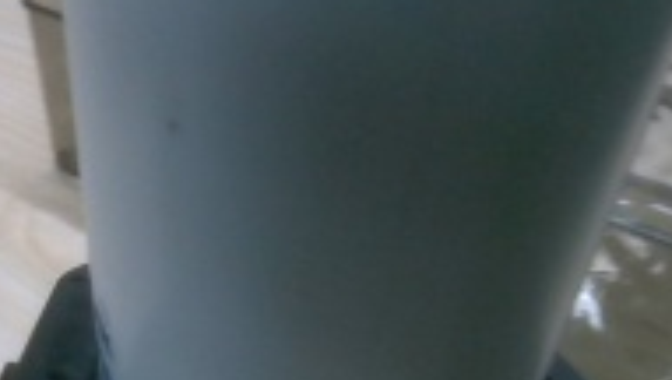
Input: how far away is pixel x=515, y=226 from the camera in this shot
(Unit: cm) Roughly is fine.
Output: 5cm
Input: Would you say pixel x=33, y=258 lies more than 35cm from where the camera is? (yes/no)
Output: no
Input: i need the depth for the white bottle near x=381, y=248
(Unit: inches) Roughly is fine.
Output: 2in
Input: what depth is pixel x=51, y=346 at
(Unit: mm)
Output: 75mm
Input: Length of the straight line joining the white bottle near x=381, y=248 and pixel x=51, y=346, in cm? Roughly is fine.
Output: 4cm
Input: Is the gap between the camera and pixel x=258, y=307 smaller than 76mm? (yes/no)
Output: yes
